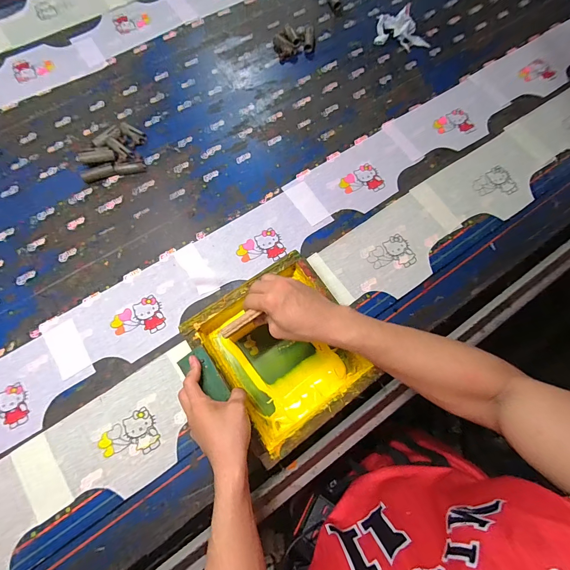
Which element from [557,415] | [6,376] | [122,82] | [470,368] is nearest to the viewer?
[557,415]

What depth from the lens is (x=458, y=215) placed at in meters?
0.601

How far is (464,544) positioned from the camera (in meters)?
0.264

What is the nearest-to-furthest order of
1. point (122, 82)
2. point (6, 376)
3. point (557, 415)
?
point (557, 415), point (6, 376), point (122, 82)

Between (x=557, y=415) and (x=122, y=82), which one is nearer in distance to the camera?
(x=557, y=415)

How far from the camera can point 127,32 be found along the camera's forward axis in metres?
0.739

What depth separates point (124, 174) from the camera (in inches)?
24.15

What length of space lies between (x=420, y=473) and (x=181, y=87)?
0.852 meters

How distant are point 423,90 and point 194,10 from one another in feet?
1.905

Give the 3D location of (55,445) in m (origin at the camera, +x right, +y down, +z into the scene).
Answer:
(-0.345, 0.242, 0.474)

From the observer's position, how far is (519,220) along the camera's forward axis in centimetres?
59.2

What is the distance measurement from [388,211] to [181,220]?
1.286ft

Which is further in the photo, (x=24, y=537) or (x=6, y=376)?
(x=6, y=376)

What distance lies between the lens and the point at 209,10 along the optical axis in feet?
2.503

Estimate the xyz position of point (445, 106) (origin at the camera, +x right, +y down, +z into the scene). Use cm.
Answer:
(34.8, -38.6, 67.9)

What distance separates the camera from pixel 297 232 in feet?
1.922

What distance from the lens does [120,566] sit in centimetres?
44.7

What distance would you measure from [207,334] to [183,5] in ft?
2.656

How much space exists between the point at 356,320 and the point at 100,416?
41.9 cm

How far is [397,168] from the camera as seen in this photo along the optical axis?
62.5 centimetres

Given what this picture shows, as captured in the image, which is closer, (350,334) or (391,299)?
(350,334)

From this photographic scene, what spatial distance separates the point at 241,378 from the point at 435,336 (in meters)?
0.297

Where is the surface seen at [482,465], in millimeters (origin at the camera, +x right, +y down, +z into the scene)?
(361, 329, 574)
